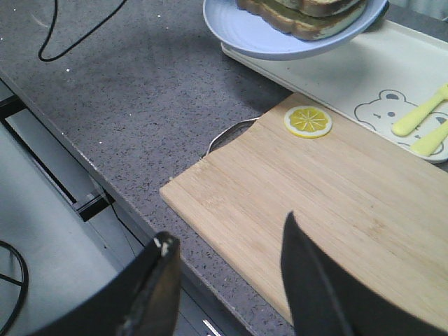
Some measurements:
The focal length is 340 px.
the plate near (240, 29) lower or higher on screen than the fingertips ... higher
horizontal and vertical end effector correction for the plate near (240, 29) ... right 18 mm, up 71 mm
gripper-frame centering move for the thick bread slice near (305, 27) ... right 89 mm, up 73 mm
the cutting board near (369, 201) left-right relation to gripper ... right
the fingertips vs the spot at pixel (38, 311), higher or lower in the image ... higher
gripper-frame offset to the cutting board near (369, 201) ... right 145 mm, down 92 mm, forward 219 mm
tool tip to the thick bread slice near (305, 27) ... 340 mm
